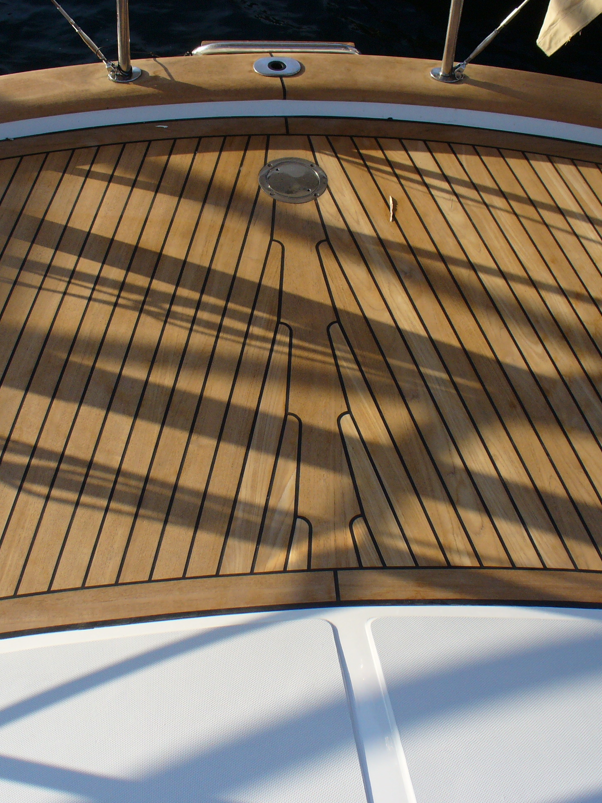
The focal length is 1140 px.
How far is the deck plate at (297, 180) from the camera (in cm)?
235.4
